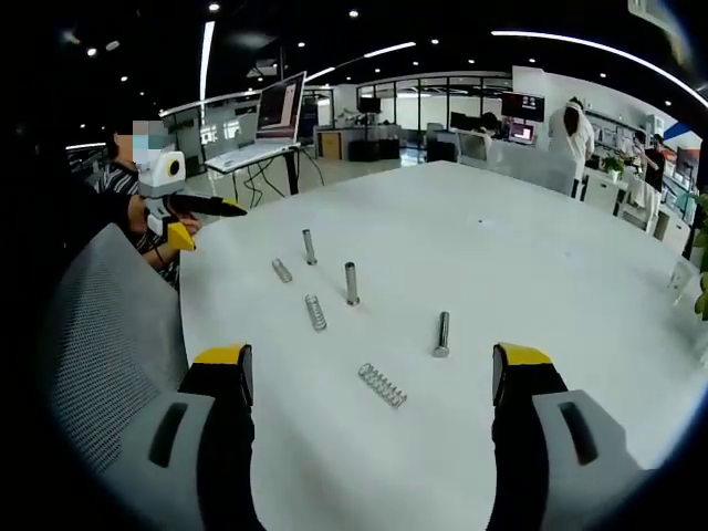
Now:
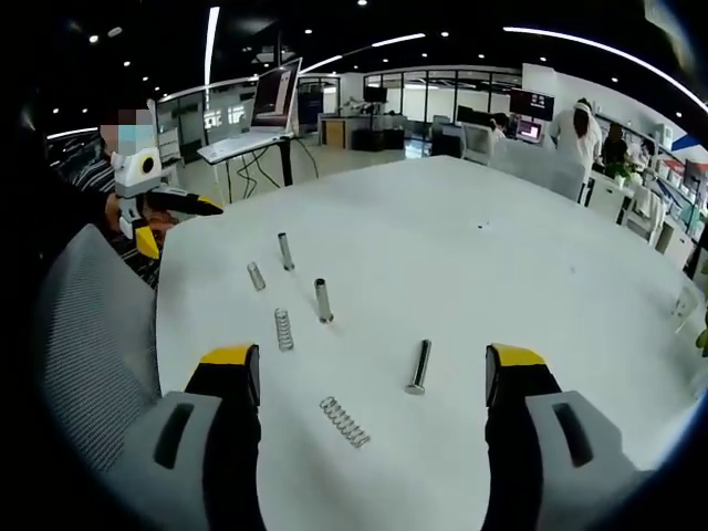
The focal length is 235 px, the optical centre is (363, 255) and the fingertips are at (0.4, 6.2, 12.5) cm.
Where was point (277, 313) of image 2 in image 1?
[307, 299]
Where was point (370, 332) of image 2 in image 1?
[393, 310]
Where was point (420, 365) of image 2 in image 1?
[442, 331]
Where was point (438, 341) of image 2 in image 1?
[454, 314]
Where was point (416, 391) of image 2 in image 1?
[441, 353]
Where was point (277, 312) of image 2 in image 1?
[307, 298]
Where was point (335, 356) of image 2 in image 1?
[366, 331]
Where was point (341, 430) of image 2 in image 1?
[379, 394]
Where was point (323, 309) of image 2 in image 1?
[351, 291]
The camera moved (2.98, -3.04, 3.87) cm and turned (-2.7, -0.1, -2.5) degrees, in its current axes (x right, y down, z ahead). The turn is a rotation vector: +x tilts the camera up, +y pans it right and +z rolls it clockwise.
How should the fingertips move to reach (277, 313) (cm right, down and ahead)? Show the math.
Same point in image 1: (307, 299)
Lens distortion: too large to triangulate
Depth: about 28.0 cm
Right of the camera: about -11.0 cm
Down from the camera: about 7.4 cm
Offset = (right, down, depth) - fingertips = (-11.0, 7.4, 28.0) - (0.4, 6.2, 12.5) = (-11.4, 1.2, 15.5) cm
Would closing now pinch that exact spot? no
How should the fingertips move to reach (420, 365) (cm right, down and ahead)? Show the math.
Same point in image 1: (442, 331)
Lens distortion: small
Corrected for the turn = (442, 331) rotated by (2.7, 0.1, 2.5) degrees = (438, 322)
Disparity in y = 322 - 365 = -43 px
Pixels from centre = 322 - 255 = 67 px
Depth = (focal length * move down - pixels from centre * move ahead) / disparity = (235 * (-3.04) - 67 * 3.87) / (-43) = (-714.4 - 259.29) / (-43) = -973.69 / (-43) = 22.6 cm
Right of the camera: about 6.1 cm
Down from the camera: about 11.6 cm
Offset = (right, down, depth) - fingertips = (6.1, 11.6, 22.6) - (0.4, 6.2, 12.5) = (5.7, 5.4, 10.1) cm
Would closing now pinch that exact spot? no
